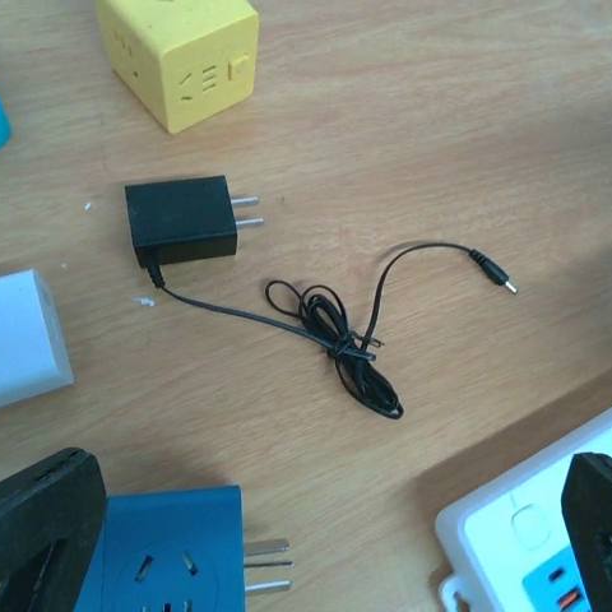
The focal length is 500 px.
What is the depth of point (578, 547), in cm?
8.9
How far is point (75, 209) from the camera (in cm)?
25.2
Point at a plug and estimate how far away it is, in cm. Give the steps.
Position in the image: (180, 219)
Edge pixels: (189, 180), (202, 258)
Size in pixels = sqrt((202 - 189)^2 + (258 - 180)^2) = 79 px
Physical size: about 3.8 cm
Depth = focal length * physical size / size in pixels = 500 * 3.8 / 79 = 24.1 cm
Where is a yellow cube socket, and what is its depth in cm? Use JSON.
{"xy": [184, 54], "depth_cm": 23.4}
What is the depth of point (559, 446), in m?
0.243
